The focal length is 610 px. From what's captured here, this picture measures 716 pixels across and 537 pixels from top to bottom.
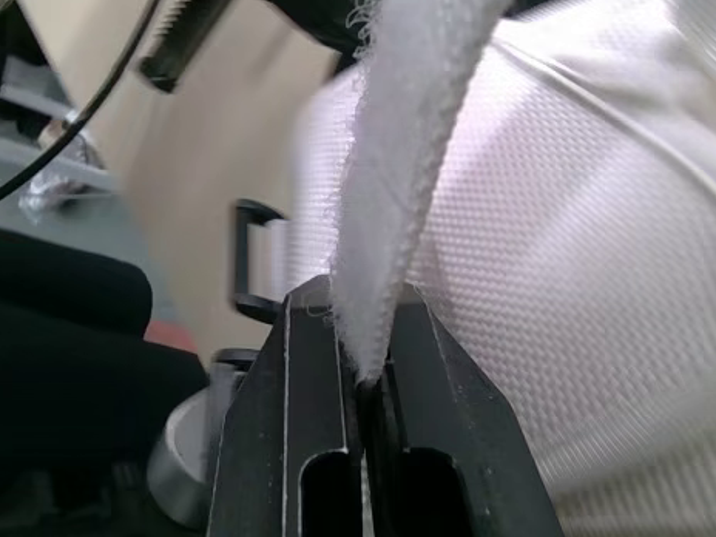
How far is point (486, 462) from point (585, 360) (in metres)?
0.032

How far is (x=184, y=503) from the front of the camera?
38.0cm

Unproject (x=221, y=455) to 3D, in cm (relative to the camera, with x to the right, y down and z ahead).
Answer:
(-1.4, 1.9, 6.1)

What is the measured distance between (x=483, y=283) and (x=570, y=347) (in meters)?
0.020

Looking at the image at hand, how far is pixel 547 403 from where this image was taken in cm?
8.7

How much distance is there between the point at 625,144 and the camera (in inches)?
3.89

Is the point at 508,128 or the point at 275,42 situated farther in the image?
the point at 275,42

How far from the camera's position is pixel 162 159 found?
250 mm

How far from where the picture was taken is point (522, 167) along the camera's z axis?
4.29 inches

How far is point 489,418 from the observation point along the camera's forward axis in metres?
0.066

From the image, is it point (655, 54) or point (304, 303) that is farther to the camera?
point (655, 54)

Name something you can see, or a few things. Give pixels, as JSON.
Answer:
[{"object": "white strap", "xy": [432, 76]}]

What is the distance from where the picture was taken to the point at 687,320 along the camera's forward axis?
0.082 m

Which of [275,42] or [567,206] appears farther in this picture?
[275,42]

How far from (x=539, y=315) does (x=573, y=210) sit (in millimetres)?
19

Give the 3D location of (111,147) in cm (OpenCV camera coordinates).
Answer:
(-12.0, -5.9, 28.2)

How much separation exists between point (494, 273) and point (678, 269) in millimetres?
28

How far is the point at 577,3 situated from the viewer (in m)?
0.120
